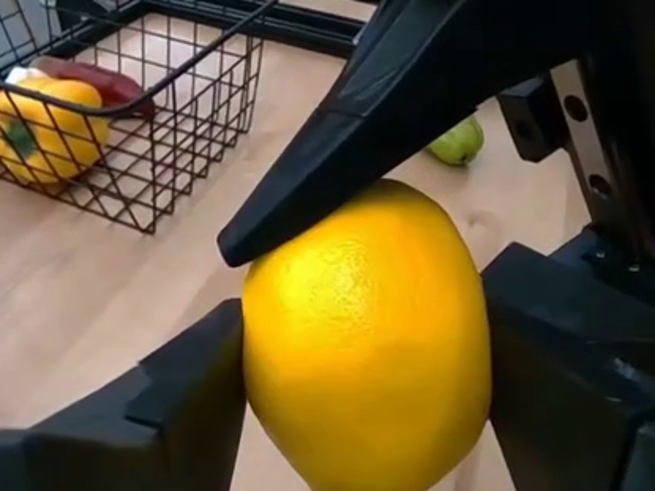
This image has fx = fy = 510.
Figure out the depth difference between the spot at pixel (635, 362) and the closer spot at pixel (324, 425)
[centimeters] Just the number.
2.9

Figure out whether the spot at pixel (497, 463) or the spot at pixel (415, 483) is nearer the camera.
spot at pixel (415, 483)

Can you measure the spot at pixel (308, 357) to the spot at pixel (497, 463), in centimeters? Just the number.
24.0

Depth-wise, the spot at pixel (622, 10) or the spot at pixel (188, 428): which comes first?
spot at pixel (188, 428)

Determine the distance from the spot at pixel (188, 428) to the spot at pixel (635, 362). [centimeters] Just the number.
9.7

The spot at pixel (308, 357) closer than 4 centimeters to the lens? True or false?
False.

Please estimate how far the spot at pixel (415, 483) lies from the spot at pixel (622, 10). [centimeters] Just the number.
9.0

